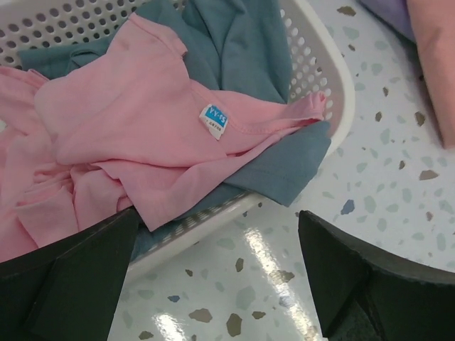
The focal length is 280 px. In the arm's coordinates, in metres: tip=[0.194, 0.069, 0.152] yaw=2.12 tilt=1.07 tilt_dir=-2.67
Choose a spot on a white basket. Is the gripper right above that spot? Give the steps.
White basket: at (33, 24)
Spot straight below the gripper: (209, 223)
Error right in the image: about -0.154 m
Error up in the image: about 0.168 m
Image right, in the arm's axes = (cos(yaw), sin(yaw)) = (cos(2.12), sin(2.12)) = (-0.522, 0.853)
Image up, in the arm's axes = (-sin(yaw), cos(yaw)) = (-0.853, -0.522)
Move = error right * image right + error up * image up = -0.154 * (-0.522, 0.853) + 0.168 * (-0.853, -0.522) = (-0.063, -0.219) m
New position = tip + move = (0.194, 0.069) + (-0.063, -0.219) = (0.131, -0.150) m
Length of the move = sqrt((-0.063)^2 + (-0.219)^2) = 0.228 m
Lined up (within 0.02 m)? 0.228 >= 0.02, so no
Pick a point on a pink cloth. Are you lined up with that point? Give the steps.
Pink cloth: at (116, 138)
Spot straight below the gripper: (209, 223)
Error right in the image: about -0.071 m
Error up in the image: about 0.061 m
Image right, in the arm's axes = (cos(yaw), sin(yaw)) = (cos(2.12), sin(2.12)) = (-0.522, 0.853)
Image up, in the arm's axes = (-sin(yaw), cos(yaw)) = (-0.853, -0.522)
Move = error right * image right + error up * image up = -0.071 * (-0.522, 0.853) + 0.061 * (-0.853, -0.522) = (-0.015, -0.092) m
New position = tip + move = (0.194, 0.069) + (-0.015, -0.092) = (0.179, -0.023) m
Length of the move = sqrt((-0.015)^2 + (-0.092)^2) = 0.093 m
Lined up (within 0.02 m)? 0.093 >= 0.02, so no
